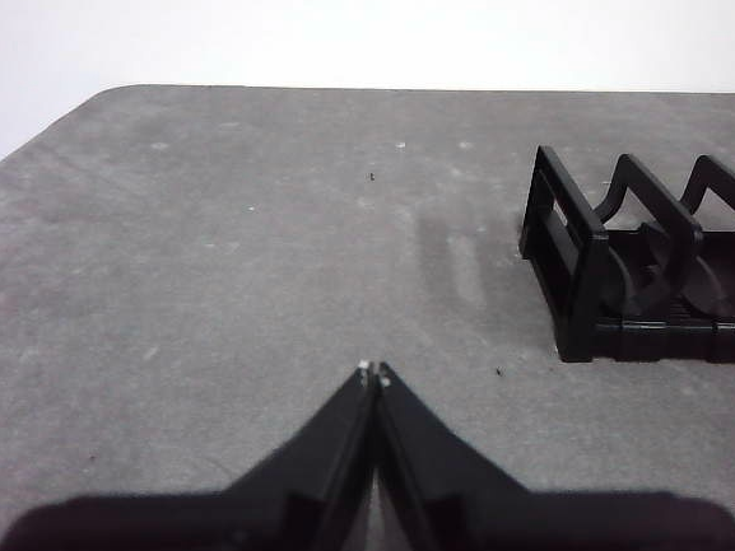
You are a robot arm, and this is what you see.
- What's the distance to the spot at (699, 113) from the camera position? Roughly is fine. Reply in plain English.
- It's 664mm away.
- How far from the camera would you say the spot at (706, 219) is? Roughly is fine. Reply in plain English.
- Maybe 443mm.
- please estimate depth for the spot at (32, 134)
Roughly is fine. Reply in plain English.
- 764mm.
- how far away is the spot at (627, 280) from the camera in this shot
Roughly is fine. Reply in plain English.
- About 331mm from the camera.
